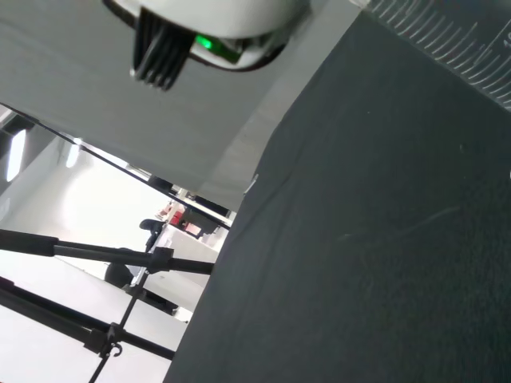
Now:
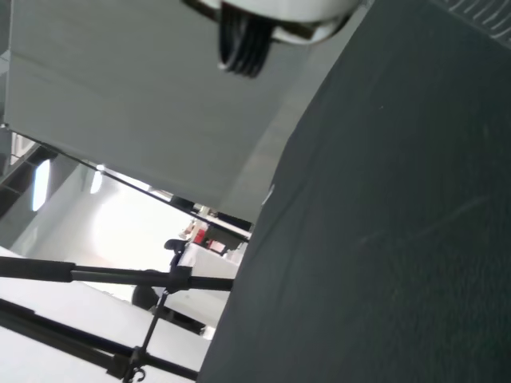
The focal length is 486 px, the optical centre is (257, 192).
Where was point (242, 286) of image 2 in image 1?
[222, 271]
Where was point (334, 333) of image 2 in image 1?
[314, 318]
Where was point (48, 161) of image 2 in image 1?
[24, 131]
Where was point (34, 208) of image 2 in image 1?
[8, 178]
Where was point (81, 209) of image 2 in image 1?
[55, 182]
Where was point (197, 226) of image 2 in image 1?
[174, 207]
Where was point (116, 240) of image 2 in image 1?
[91, 216]
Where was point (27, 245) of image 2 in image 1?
[0, 216]
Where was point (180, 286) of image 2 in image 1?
[161, 267]
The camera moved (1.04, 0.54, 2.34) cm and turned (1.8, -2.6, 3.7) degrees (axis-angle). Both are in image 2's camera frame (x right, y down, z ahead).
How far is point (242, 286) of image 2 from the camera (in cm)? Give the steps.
Same point in image 1: (222, 271)
Lens distortion: small
Without the rotation = (222, 271) rotated by (-1.8, 2.6, -3.7) degrees = (250, 288)
Shift in x = 250 − 242 = 8 px, too small to triangulate
Depth by eye ≈ 60.8 cm
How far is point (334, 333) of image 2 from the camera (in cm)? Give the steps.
Same point in image 1: (314, 318)
Lens distortion: small
Without the rotation = (314, 318) rotated by (-1.8, 2.6, -3.7) degrees = (346, 331)
Shift in x = 346 − 334 = 12 px
Pixels from centre = 346 − 257 = 89 px
Depth = (focal length × move right − pixels from centre × move ahead) ÷ shift = (486 × 1.04 − 89 × 2.34) ÷ 12 = (505.44 − 208.26) ÷ 12 = 297.18 ÷ 12 = 24.8 cm
